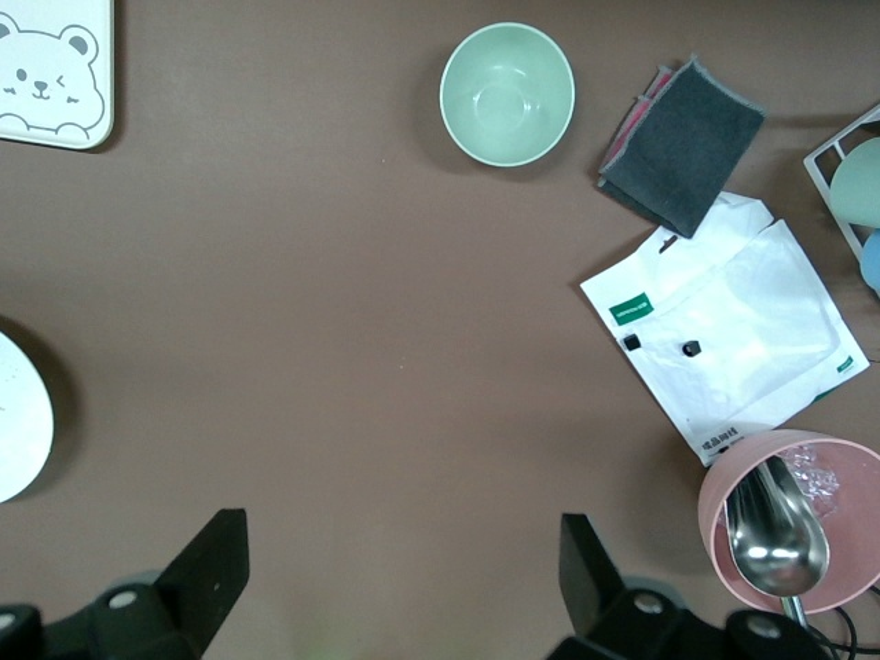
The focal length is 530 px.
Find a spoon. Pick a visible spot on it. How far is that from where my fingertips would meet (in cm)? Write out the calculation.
Where the fingertips would meet: pixel (408, 525), depth ≈ 16.4 cm
Spoon: pixel (784, 538), depth ≈ 54.5 cm
Ahead = object depth - fingertip depth = 54.5 - 16.4 = 38.1 cm
Right of the fingertips ≈ 36.3 cm
Down from the fingertips ≈ 15.4 cm
Straight-line distance = sqrt(ahead^2 + right^2 + down^2) = sqrt(38.1^2 + 36.3^2 + 15.4^2) = 54.8 cm
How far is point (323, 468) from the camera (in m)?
0.598
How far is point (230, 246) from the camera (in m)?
0.542
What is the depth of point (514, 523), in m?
0.618
